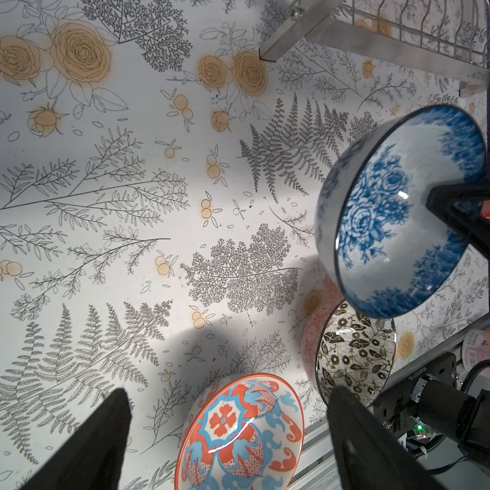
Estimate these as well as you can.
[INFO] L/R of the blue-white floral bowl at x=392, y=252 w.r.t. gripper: right
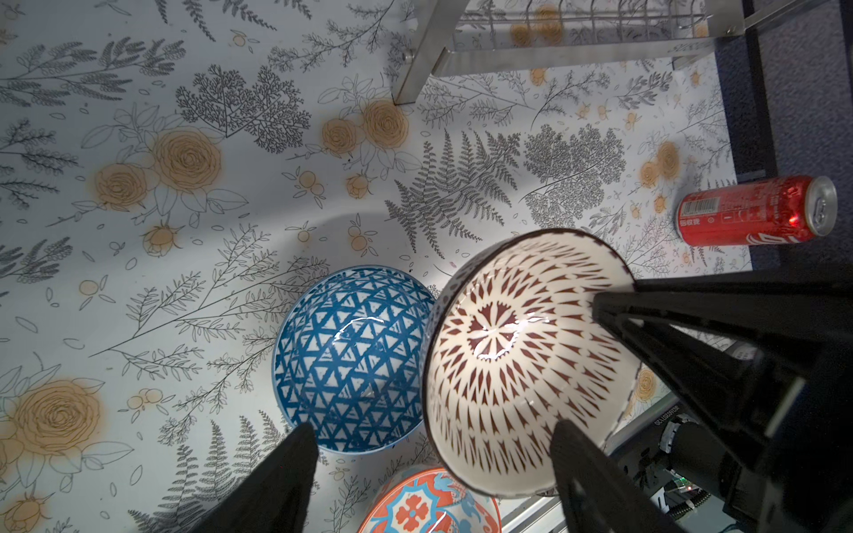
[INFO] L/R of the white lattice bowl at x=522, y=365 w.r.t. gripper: right
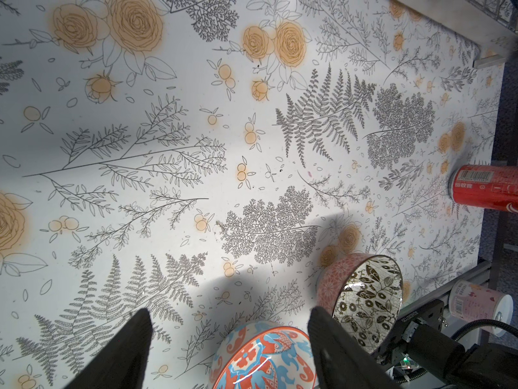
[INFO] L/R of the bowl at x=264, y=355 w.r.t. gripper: right
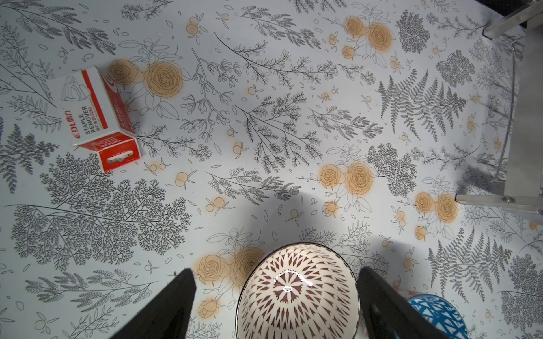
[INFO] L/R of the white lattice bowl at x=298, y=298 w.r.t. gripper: right
